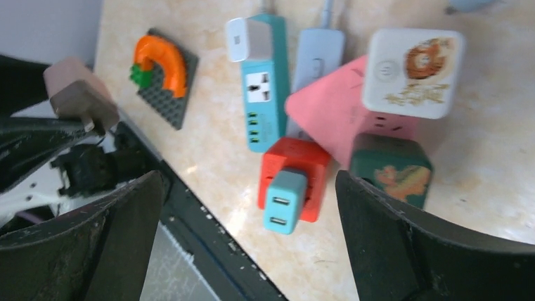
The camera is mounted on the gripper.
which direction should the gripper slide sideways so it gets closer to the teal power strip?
right
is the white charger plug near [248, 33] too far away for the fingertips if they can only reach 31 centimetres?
no
